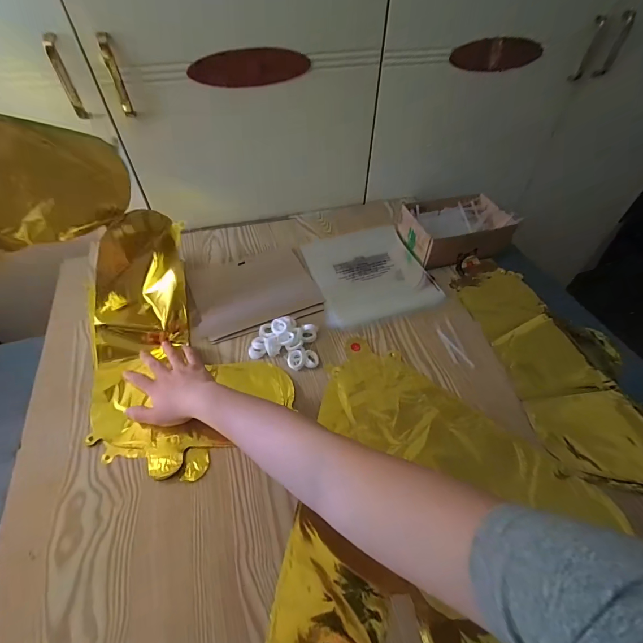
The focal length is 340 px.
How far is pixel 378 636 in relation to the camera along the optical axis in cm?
32.1

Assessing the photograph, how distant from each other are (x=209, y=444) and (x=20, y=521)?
0.207 metres

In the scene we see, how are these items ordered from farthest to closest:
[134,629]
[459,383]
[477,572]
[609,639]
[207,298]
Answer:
[207,298]
[459,383]
[134,629]
[477,572]
[609,639]

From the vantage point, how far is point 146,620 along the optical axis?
12.74 inches

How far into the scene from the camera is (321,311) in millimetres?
582

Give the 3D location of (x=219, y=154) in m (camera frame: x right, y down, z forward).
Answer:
(-0.207, -0.339, 0.686)

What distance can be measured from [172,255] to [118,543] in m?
0.376

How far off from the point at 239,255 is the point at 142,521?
1.530 ft

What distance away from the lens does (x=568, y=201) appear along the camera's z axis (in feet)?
2.469

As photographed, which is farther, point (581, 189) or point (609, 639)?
point (581, 189)

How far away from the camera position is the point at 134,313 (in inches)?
20.03

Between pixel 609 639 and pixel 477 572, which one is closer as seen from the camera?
pixel 609 639

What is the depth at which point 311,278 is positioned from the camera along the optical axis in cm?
63.0

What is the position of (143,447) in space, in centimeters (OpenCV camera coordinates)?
(-22.2, 15.7, 42.1)

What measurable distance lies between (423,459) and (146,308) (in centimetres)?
44.8

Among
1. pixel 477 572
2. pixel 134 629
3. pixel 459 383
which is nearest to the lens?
pixel 477 572

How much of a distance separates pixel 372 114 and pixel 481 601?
742mm

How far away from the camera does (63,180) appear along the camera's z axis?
15.06 inches

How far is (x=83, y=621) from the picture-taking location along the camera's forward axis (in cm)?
32.2

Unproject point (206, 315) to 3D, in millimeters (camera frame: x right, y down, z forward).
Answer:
(-232, -13, 683)

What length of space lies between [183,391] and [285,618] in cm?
26.4

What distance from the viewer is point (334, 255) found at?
67.4cm

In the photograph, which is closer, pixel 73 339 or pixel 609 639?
pixel 609 639
